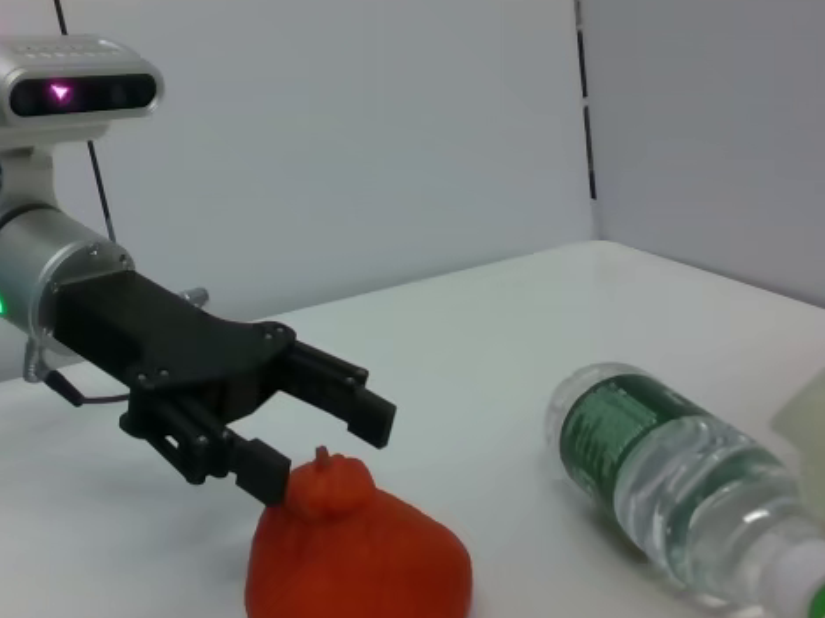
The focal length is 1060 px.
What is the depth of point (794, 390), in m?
0.574
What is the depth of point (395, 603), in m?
0.396
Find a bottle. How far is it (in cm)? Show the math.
Position in the image: (688, 487)
Edge pixels: (670, 575), (764, 449)
Size in the image = √((764 - 670)² + (575 - 449)²) = 157 px
Real size ≈ 5.8 cm
Distance from the camera = focal length · real size / size in the image = 1060 · 5.8 / 157 = 39.2 cm
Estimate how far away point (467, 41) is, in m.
0.858
